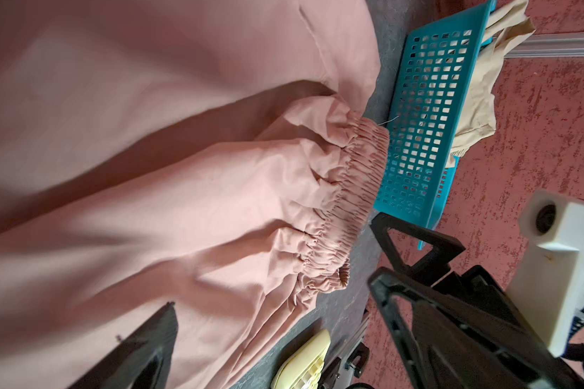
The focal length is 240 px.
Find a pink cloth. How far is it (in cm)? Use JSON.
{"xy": [103, 117], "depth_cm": 8.3}
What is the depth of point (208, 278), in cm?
13.8
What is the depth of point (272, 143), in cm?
12.6
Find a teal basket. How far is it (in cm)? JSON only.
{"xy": [442, 47], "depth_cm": 34.1}
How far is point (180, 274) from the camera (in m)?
0.13
